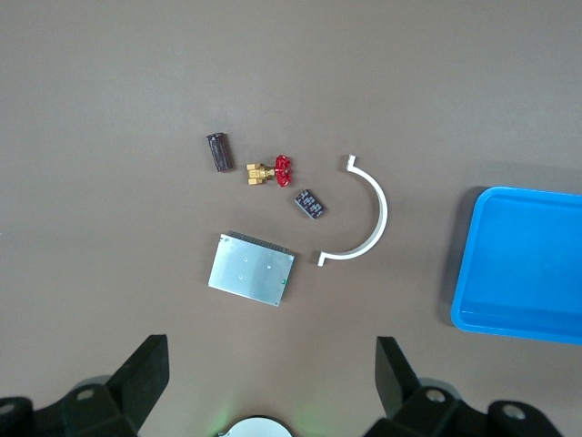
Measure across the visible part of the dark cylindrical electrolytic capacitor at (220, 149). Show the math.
Actual span: about 6.5 cm
Opposite edges: (215, 133), (227, 171)
Span in pixels = sqrt((227 - 215)^2 + (171 - 133)^2) = 40 px
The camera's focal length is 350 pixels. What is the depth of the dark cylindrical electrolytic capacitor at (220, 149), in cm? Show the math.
Depth = focal length * actual span / span in pixels = 350 * 6.5 / 40 = 56.9 cm
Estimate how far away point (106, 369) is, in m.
0.699
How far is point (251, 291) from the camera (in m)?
0.617
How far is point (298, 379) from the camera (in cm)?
69.2
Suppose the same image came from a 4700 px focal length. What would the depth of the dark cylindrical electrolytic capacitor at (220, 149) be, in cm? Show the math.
Depth = focal length * actual span / span in pixels = 4700 * 6.5 / 40 = 763.8 cm
